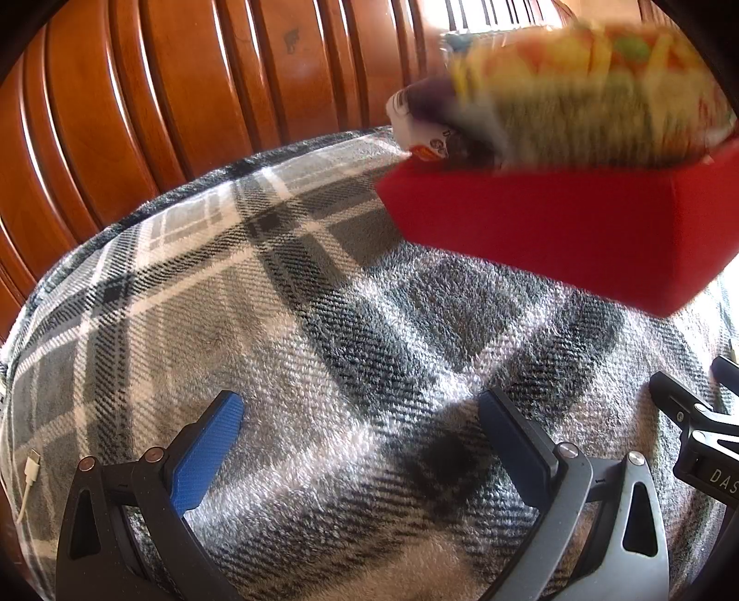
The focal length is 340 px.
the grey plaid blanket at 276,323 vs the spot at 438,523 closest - The spot at 438,523.
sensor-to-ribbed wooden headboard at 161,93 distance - 21.8 centimetres.
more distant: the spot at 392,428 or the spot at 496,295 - The spot at 496,295.
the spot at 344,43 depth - 28.4 centimetres.
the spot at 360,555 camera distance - 9.9 centimetres.
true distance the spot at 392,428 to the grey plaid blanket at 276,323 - 8.2 centimetres.
